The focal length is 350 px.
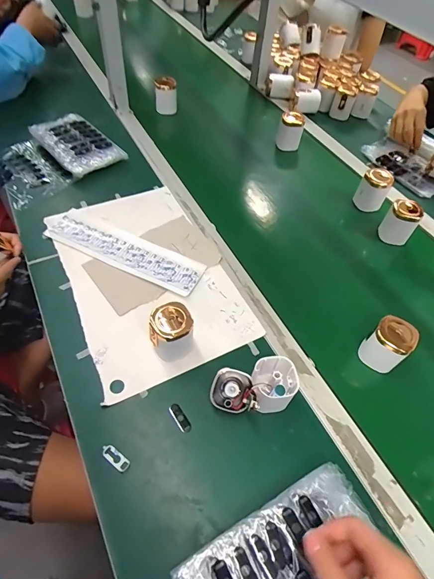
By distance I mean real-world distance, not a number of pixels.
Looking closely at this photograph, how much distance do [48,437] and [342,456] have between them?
49.8cm

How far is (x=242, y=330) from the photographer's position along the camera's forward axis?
0.556 m

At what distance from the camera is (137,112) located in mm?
933

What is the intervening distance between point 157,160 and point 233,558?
741 millimetres

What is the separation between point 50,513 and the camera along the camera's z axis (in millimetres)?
579

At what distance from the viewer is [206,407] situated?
479mm

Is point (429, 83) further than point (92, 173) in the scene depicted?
Yes

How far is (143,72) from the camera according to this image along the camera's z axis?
1.793 m

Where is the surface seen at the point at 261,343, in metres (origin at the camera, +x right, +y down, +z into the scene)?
(0.070, 0.084, 0.546)

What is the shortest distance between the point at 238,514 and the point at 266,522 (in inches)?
1.86

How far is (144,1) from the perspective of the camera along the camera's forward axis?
61.82 inches

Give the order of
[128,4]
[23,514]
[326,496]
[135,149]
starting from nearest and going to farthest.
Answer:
[326,496] < [23,514] < [135,149] < [128,4]

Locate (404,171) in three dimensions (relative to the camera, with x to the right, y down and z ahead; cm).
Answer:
(45.5, -28.5, 84.4)

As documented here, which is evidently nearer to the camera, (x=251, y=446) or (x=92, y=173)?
(x=251, y=446)

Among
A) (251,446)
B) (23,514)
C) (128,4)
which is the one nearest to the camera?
(251,446)

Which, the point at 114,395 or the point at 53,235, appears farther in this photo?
the point at 53,235

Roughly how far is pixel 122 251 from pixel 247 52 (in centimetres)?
94.6

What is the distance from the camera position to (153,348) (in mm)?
525

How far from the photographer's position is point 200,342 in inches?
21.14

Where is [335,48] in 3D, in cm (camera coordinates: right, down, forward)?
(35.9, -72.9, 105.5)

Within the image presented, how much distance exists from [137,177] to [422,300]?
25.32 inches

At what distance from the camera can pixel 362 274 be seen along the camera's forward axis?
0.661m

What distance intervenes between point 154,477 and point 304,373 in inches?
9.80
